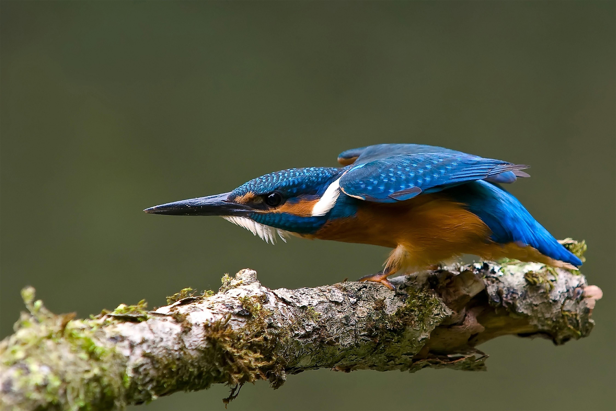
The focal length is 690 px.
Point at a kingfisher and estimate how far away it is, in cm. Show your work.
Position in the image: (393, 208)
Opposite edges: (146, 208), (578, 257)
Apparent size = √((578 − 146)² + (257 − 208)²) = 435 px
Physical size ≈ 16.8 cm
Depth = focal length × physical size ÷ apparent size = 690 × 16.8 ÷ 435 = 26.6 cm
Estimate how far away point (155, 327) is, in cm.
19.3
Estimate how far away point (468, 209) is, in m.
0.269
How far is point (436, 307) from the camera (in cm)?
25.5
